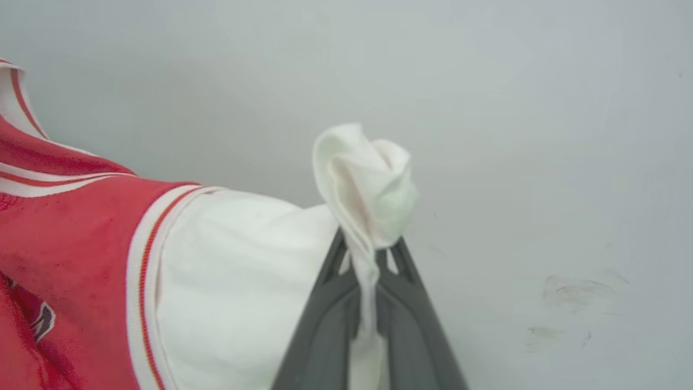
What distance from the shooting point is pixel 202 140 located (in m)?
0.52

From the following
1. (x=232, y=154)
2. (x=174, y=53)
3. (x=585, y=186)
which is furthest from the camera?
(x=232, y=154)

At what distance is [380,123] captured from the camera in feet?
1.44

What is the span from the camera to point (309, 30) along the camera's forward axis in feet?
1.32

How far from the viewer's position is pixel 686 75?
335mm

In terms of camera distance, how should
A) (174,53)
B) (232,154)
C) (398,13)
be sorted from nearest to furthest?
(398,13) → (174,53) → (232,154)

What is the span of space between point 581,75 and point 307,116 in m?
0.29

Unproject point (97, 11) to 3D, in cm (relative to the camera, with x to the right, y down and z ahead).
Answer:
(-29.7, -22.0, 45.7)

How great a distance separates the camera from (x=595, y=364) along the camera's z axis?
1.825 ft

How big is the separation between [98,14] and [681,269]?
779 millimetres

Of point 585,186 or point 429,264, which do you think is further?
point 429,264

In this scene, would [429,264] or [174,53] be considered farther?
[429,264]

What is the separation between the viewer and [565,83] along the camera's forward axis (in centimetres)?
36.6

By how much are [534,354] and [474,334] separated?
0.10 metres

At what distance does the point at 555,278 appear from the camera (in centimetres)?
48.9

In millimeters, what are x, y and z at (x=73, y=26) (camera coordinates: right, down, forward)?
(-341, -211, 478)

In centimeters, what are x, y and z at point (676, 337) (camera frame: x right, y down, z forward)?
(46.8, 20.2, 49.4)

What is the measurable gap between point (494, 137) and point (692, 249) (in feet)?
0.93

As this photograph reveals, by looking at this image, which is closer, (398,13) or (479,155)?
(398,13)

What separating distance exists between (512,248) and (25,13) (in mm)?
698

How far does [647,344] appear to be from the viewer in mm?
513

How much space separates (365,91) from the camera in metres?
0.42

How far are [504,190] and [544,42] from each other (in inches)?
6.54
